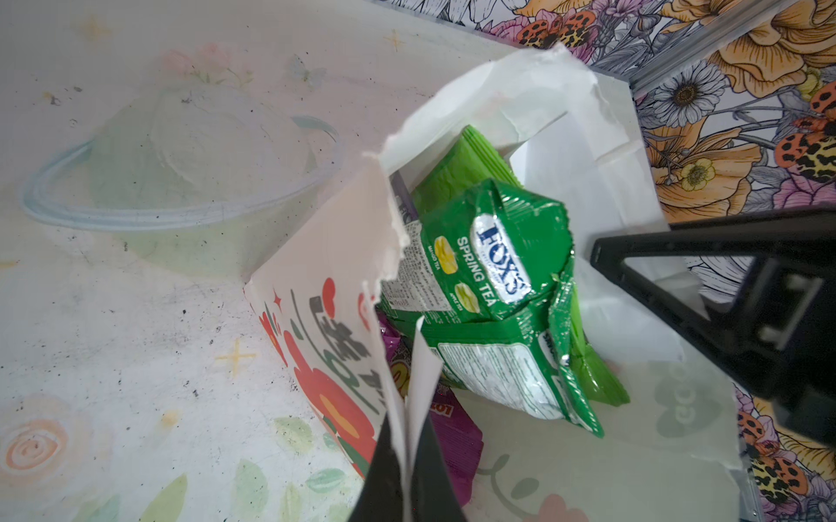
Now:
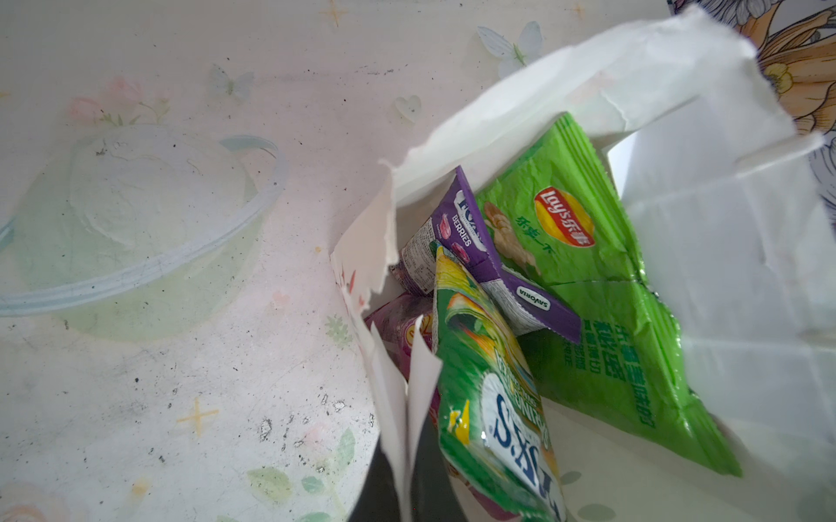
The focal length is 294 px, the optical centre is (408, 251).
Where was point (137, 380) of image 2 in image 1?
[184, 312]
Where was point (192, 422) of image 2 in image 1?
[230, 361]
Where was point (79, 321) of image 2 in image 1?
[139, 246]
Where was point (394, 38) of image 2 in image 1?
[439, 72]
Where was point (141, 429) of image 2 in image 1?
[180, 360]
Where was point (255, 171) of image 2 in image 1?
[318, 148]
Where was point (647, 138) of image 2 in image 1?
moved
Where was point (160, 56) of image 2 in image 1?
[251, 36]
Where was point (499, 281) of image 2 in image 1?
moved
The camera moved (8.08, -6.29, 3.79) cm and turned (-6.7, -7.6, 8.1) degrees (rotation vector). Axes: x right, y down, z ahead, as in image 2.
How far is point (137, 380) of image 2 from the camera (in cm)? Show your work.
In image 1: (184, 312)
Lens distortion: small
Corrected for the turn = (184, 312) rotated by (6.7, 7.6, -8.1) degrees = (251, 298)
Disparity in x = 251 − 137 = 114 px
Pixels from centre = 251 − 408 = -157 px
Depth = (focal length × move right − pixels from centre × move ahead) / disparity = (294 × 8.08 − (-157) × 3.79) / 114 = (2375.52 − (-595.03)) / 114 = 2970.55 / 114 = 26.1 cm
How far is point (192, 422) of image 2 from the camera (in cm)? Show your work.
In image 1: (230, 361)
Lens distortion: small, but non-square pixels can throw off triangulation
Estimated depth ≈ 26.8 cm
